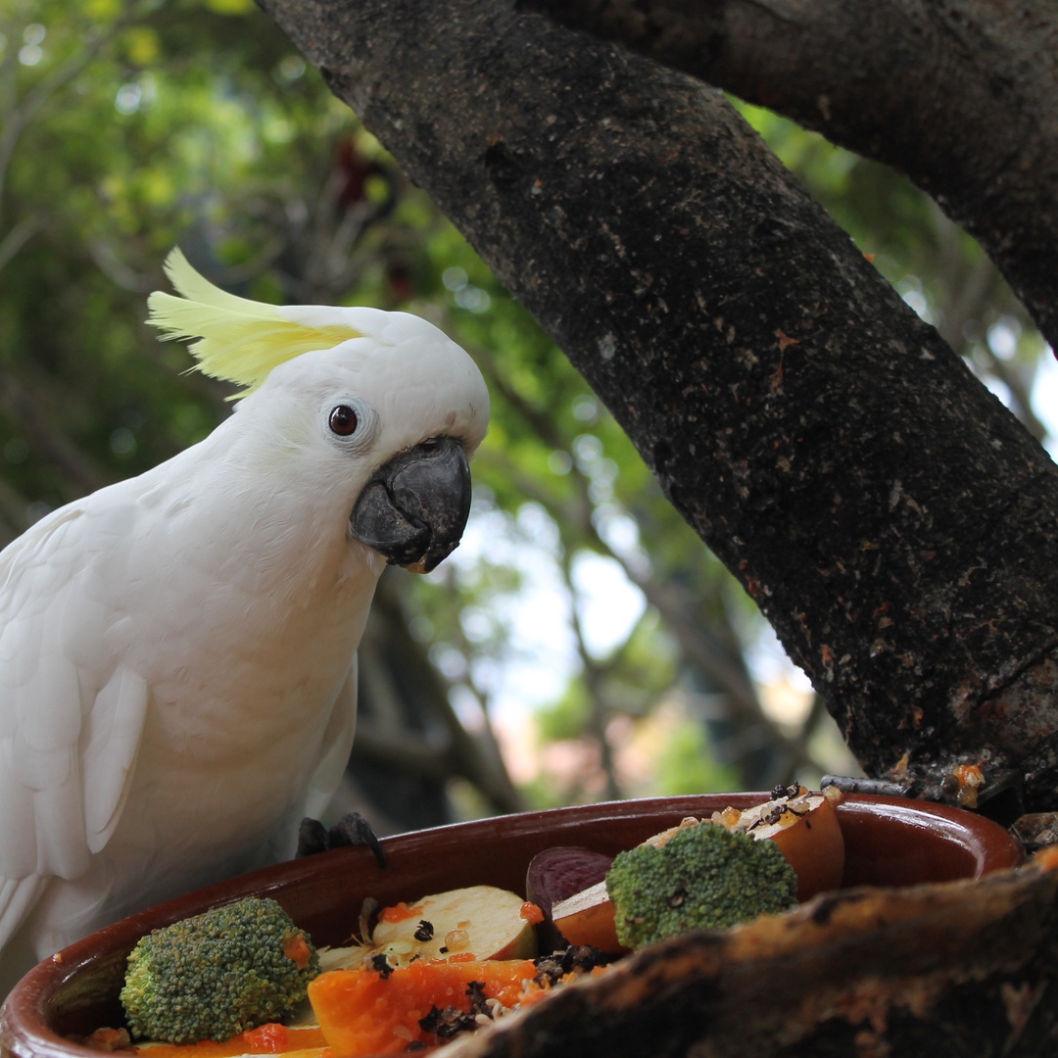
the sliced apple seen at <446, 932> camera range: 52.3 cm
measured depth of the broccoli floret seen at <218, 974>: 48.8 cm
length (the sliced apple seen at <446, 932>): 7.2 cm
